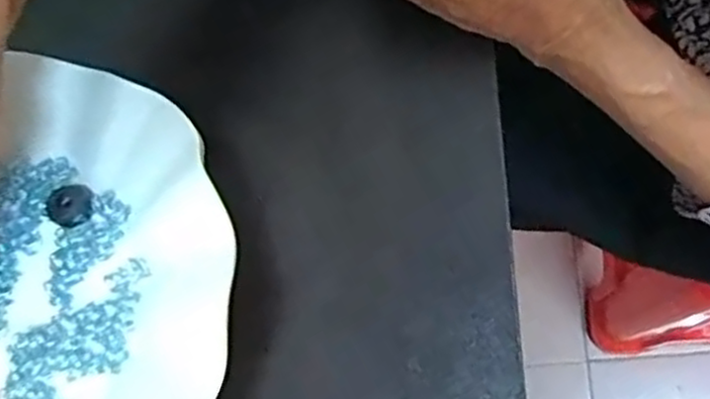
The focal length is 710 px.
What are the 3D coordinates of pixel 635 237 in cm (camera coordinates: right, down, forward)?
(19.3, 2.6, 46.6)

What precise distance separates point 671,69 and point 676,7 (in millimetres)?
161

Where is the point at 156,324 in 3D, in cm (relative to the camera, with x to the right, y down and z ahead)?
(-7.0, 4.4, 28.0)

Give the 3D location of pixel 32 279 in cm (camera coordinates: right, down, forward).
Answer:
(-11.9, 2.8, 29.7)

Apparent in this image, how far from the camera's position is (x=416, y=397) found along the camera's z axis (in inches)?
10.45

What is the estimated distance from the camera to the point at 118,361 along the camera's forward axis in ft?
0.93

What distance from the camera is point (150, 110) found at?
0.28m

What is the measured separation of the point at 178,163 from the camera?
0.28 meters

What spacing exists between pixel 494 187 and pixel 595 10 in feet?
0.25

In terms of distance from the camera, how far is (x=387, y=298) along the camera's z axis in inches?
10.78

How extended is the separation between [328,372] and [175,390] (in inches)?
2.07

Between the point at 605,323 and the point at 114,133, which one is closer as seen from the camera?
the point at 114,133

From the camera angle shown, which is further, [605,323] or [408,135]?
[605,323]

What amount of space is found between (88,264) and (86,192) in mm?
28

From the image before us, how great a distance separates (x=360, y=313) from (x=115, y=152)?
0.11 meters

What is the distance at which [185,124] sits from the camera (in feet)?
0.90

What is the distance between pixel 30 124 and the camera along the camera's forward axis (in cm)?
30.1

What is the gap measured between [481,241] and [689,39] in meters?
0.22

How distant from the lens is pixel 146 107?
279 millimetres

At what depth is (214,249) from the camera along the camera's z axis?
10.54 inches
